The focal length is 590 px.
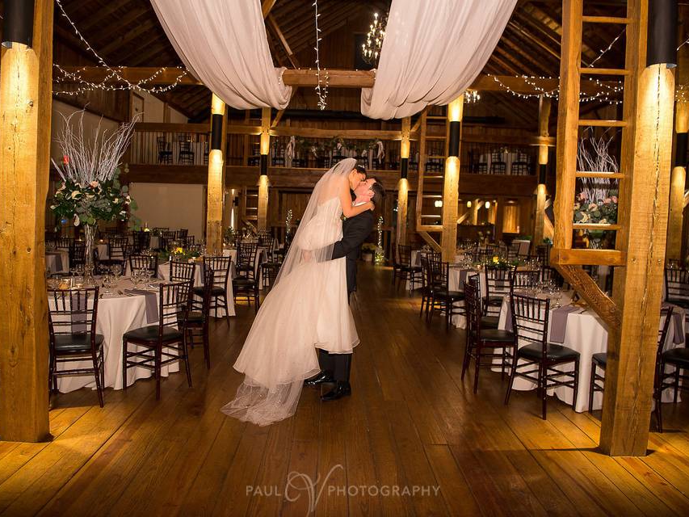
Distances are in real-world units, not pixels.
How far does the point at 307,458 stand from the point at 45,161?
238cm

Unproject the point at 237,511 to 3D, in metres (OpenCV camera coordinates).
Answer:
(-0.52, 1.24, 2.86)

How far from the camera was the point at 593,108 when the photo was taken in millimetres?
16248

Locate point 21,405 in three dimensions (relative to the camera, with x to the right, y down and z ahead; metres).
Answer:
(-1.94, 0.88, 3.52)

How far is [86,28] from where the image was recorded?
43.5 feet

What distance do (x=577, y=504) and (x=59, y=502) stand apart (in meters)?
2.61

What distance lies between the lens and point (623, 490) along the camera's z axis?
126 inches

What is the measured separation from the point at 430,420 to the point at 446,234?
5.89 meters

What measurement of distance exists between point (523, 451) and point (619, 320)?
3.34ft

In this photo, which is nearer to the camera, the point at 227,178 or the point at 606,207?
the point at 606,207

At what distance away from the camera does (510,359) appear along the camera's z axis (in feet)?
18.5

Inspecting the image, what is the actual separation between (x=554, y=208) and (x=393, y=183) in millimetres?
13800

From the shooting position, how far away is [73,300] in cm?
456

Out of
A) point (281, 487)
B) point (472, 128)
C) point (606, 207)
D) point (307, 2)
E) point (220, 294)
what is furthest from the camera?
point (472, 128)

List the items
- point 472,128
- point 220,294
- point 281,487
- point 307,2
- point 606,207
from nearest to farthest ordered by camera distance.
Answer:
point 281,487, point 606,207, point 220,294, point 307,2, point 472,128

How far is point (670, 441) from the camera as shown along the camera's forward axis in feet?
13.0

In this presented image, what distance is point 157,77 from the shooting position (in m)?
9.84

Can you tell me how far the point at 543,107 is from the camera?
15.0 meters

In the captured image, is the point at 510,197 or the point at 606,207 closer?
the point at 606,207

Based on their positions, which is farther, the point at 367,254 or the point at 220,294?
the point at 367,254

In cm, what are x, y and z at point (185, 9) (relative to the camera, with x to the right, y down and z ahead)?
(-108, -169, 398)

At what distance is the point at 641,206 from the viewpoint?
11.5 ft

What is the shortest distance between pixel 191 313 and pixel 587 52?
1127 centimetres
